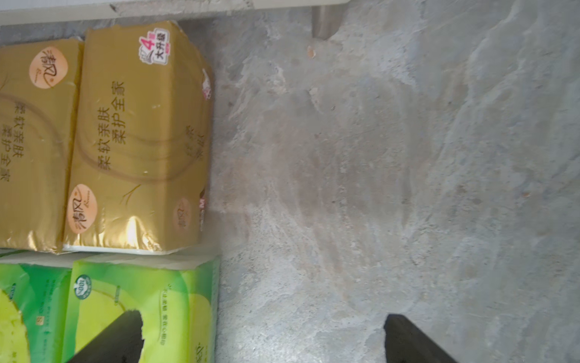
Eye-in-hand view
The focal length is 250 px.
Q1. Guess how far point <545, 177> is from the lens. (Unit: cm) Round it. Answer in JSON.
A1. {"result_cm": 22}

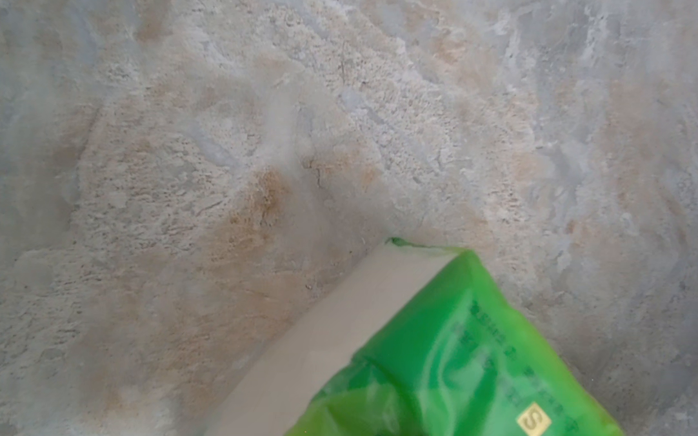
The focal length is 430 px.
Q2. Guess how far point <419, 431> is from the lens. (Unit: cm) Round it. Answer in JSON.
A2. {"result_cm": 9}

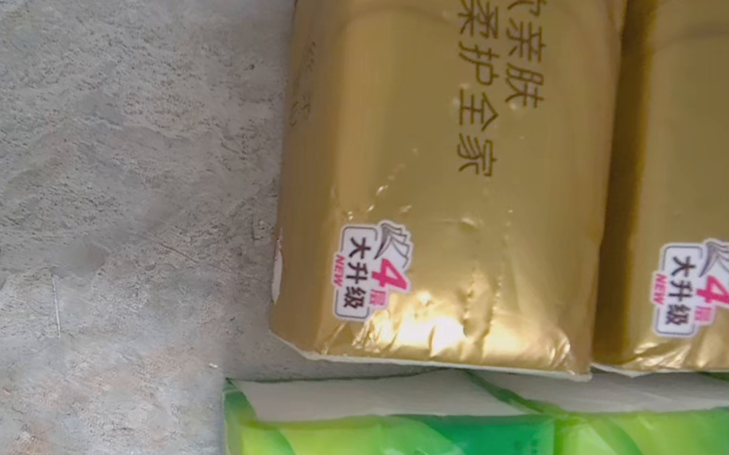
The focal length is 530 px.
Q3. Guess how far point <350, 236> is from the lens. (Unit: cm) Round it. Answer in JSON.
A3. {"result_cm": 15}

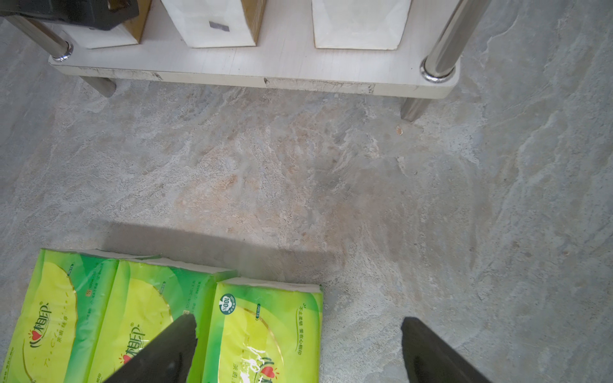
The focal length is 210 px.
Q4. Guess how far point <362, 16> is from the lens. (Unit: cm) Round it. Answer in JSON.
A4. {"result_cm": 19}

